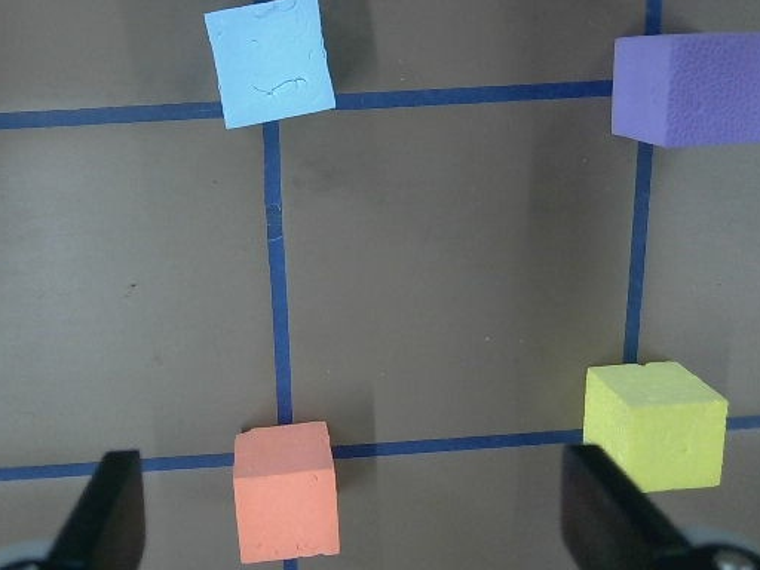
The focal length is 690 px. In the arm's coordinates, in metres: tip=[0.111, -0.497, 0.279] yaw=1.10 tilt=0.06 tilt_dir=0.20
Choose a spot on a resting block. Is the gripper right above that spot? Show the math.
Resting block: pixel (285, 484)
Where the gripper would land: (298, 233)
Offset right in the image ≈ -0.013 m
Offset up in the image ≈ -0.144 m
Image right, in the arm's axes = (cos(yaw), sin(yaw)) = (cos(1.10), sin(1.10)) = (0.454, 0.891)
Image up, in the arm's axes = (-sin(yaw), cos(yaw)) = (-0.891, 0.454)
Move = offset right × image right + offset up × image up = -0.013 × (0.454, 0.891) + (-0.144) × (-0.891, 0.454) = (0.122, -0.077) m
Target = tip + move = (0.111, -0.497) + (0.122, -0.077) = (0.233, -0.574) m
Length of the move = √(0.122² + (-0.077)²) = 0.144 m
Lined up (within 0.02 m)? 0.144 ≥ 0.02, so no
